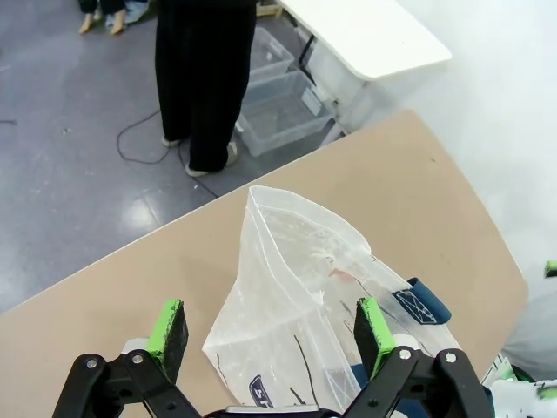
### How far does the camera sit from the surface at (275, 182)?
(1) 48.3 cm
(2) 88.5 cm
(1) 48.3 cm

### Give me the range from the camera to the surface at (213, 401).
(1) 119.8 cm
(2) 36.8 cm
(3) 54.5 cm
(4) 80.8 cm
(2) 36.8 cm

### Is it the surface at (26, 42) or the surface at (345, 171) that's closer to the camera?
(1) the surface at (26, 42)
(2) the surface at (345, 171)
(2) the surface at (345, 171)

